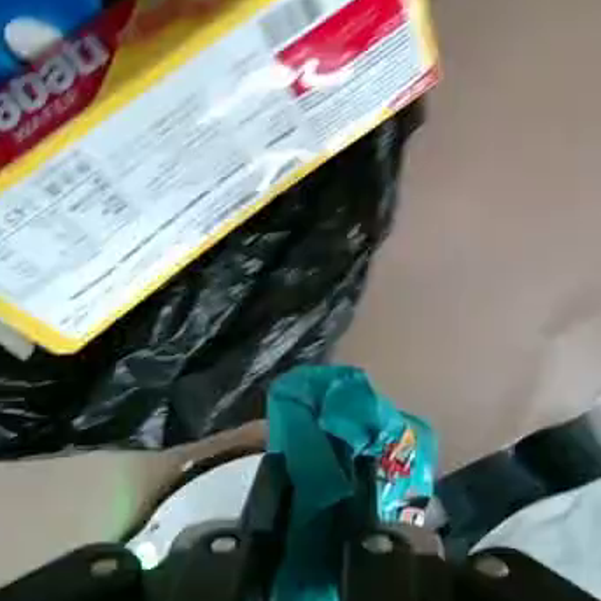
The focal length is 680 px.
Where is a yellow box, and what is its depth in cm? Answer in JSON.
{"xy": [155, 146], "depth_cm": 23.5}
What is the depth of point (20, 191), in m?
0.217
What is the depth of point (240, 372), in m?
0.365
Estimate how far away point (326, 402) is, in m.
0.153
